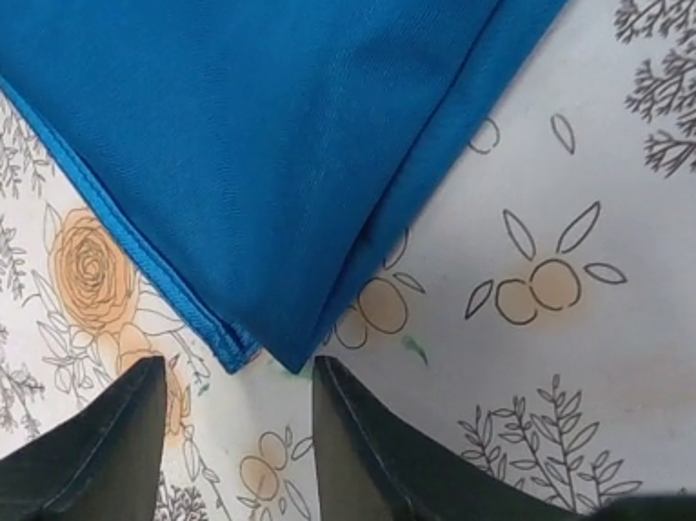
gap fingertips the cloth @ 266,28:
77mm
